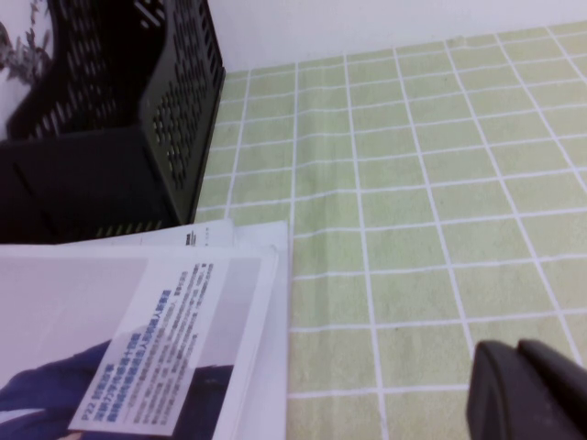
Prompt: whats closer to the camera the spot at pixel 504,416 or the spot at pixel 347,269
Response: spot at pixel 504,416

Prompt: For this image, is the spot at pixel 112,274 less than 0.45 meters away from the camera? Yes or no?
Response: yes

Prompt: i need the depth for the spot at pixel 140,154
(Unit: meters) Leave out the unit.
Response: 0.313

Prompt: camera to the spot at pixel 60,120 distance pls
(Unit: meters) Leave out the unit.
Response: 0.411

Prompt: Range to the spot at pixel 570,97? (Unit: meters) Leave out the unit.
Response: 0.428

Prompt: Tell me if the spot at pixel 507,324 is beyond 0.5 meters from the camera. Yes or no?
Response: no

